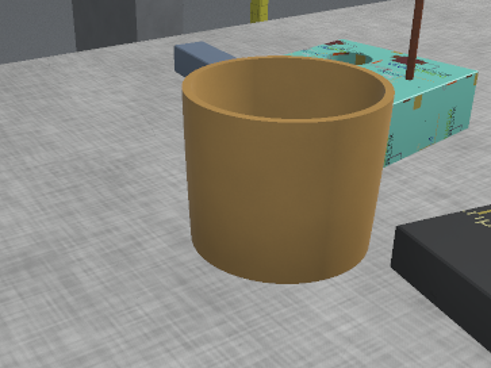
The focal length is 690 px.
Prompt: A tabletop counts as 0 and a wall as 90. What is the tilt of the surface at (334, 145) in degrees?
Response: 89

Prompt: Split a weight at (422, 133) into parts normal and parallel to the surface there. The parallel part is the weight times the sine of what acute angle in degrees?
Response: 90

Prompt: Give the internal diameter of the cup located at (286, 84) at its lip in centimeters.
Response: 8

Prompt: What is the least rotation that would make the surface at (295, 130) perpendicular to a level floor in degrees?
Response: 0

